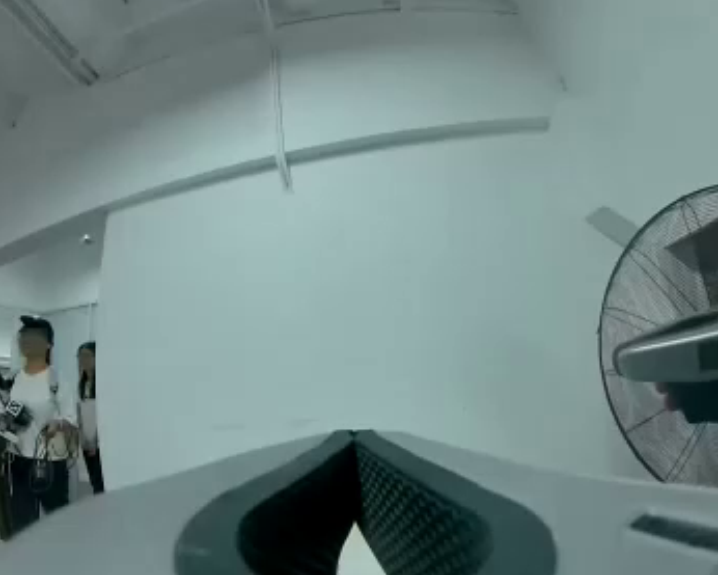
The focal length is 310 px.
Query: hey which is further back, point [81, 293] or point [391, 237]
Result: point [81, 293]
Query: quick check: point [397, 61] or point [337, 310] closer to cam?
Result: point [337, 310]
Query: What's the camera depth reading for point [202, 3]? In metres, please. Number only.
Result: 1.40
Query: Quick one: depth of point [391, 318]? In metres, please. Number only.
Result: 1.14
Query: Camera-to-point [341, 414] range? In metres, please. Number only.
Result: 1.08
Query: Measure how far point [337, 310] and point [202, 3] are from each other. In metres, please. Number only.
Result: 2.07
